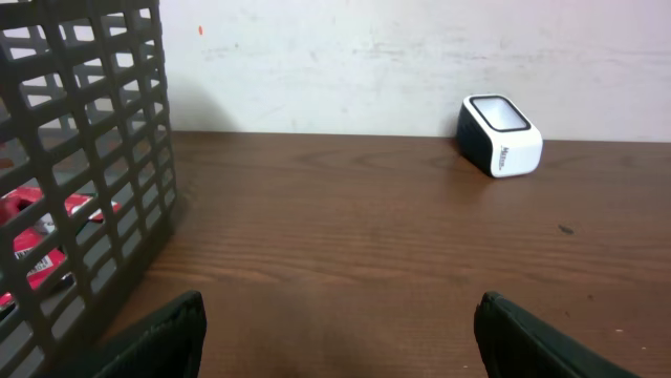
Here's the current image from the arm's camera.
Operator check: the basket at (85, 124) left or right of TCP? left
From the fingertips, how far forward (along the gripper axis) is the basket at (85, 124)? 12 centimetres
